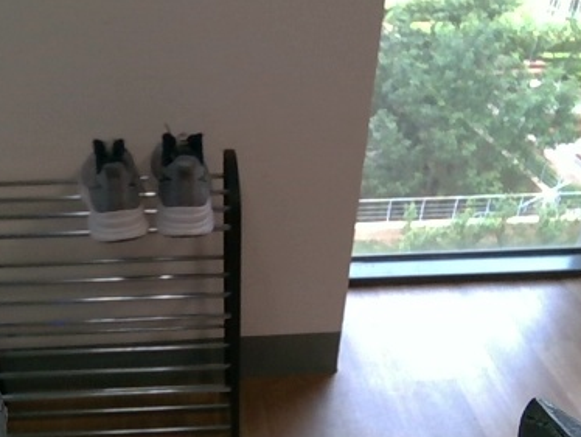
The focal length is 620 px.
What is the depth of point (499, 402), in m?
1.196
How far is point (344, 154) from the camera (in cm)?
94.5
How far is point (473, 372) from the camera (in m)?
1.269
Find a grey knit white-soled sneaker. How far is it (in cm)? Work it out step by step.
Position in the image: (111, 178)
Opposite edges: (104, 142), (119, 240)
Size in pixels = sqrt((119 - 104)^2 + (240 - 142)^2) = 99 px
Real size: about 13.3 cm
Distance = focal length * real size / size in pixels = 620 * 13.3 / 99 = 83.3 cm
